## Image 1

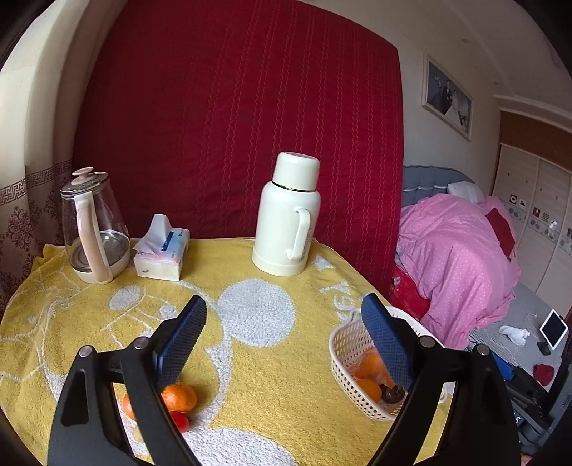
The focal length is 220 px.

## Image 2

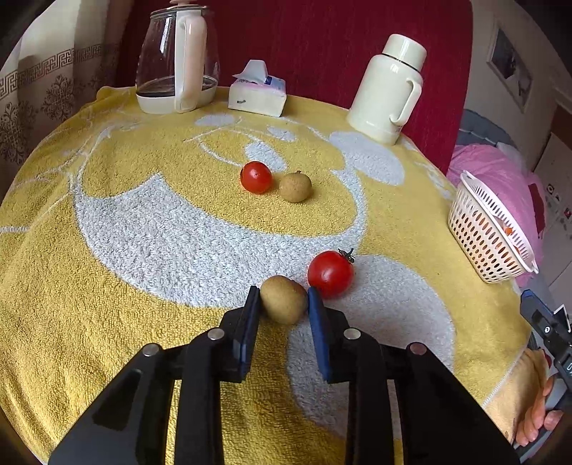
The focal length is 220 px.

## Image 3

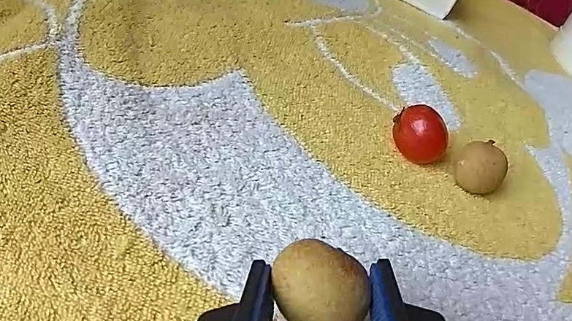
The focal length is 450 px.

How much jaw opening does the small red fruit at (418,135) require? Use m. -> ~0.028 metres
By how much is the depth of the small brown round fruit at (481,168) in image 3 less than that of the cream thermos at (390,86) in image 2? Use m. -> 0.098 metres
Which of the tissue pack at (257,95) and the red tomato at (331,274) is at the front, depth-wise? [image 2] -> the red tomato
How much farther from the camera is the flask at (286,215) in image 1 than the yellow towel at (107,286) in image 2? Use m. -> 0.303 metres
